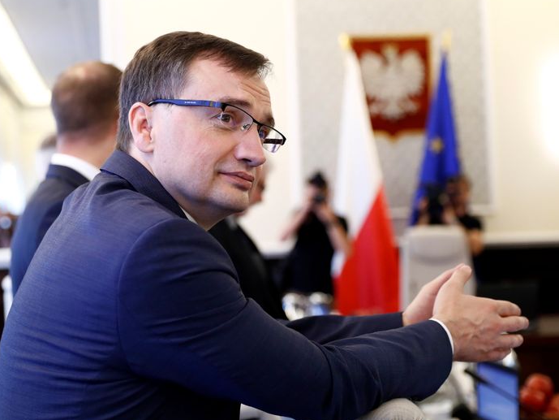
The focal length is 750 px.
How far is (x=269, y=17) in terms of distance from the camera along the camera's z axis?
7054mm

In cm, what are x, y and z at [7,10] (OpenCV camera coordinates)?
(-242, -178, 660)

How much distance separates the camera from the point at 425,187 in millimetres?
6549

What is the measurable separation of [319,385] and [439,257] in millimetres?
4851

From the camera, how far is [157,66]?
44.4 inches

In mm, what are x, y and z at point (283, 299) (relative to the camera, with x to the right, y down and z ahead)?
(18, 407, 3402)

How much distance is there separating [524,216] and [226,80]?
22.1 feet

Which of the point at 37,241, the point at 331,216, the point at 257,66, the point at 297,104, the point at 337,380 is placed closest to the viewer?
the point at 337,380

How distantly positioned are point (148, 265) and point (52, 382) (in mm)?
221

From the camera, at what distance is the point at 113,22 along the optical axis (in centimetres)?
540

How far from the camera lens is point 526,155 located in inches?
292

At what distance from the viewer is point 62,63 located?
6429mm

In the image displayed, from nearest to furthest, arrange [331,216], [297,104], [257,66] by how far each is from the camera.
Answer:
1. [257,66]
2. [331,216]
3. [297,104]

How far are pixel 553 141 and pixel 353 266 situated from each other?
10.1 ft

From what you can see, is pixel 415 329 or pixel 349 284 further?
pixel 349 284

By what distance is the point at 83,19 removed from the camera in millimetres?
5898

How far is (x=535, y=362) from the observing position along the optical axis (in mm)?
4457

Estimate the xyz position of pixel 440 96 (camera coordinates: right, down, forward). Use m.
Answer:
(1.47, -1.04, 6.84)

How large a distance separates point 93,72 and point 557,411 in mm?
1534

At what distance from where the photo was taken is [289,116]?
7.07 m

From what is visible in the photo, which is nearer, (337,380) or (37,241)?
(337,380)

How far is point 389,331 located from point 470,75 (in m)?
6.61

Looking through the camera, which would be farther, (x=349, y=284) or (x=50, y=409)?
(x=349, y=284)
